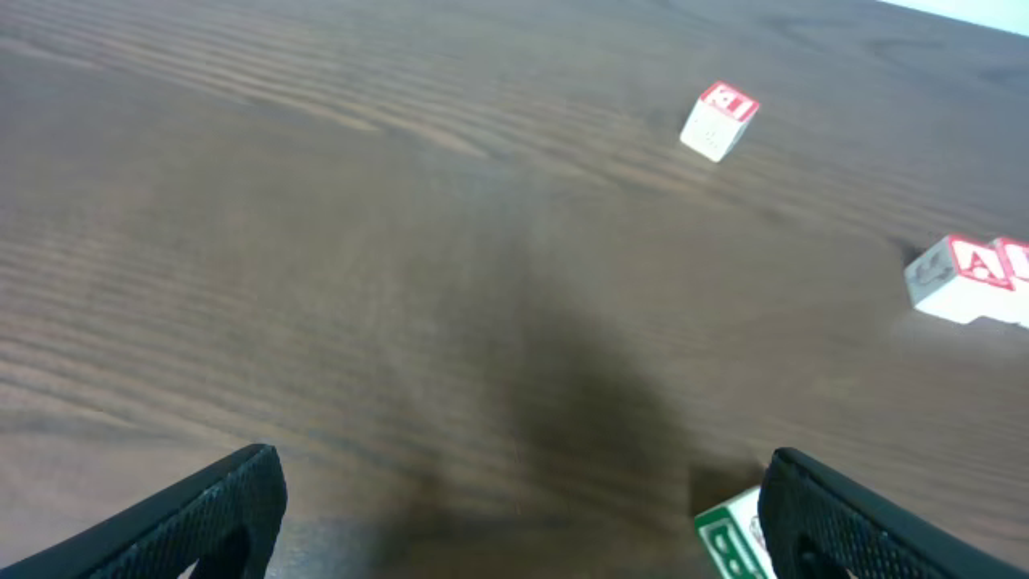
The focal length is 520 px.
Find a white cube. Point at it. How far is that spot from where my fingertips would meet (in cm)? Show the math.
Where the fingertips would meet: pixel (513, 475), depth: about 9.5 cm
White cube: pixel (724, 110), depth: about 30.4 cm
Forward = object depth - fingertip depth = 30.4 - 9.5 = 20.9 cm
Right of the fingertips: about 12.1 cm
Down from the fingertips: about -13.9 cm
Straight-line distance = sqrt(forward^2 + right^2 + down^2) = sqrt(20.9^2 + 12.1^2 + (-13.9)^2) = 27.9 cm
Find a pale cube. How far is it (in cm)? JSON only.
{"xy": [727, 525], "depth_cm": 17.5}
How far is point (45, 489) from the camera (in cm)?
17.3
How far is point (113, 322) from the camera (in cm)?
20.8
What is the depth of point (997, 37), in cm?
49.4
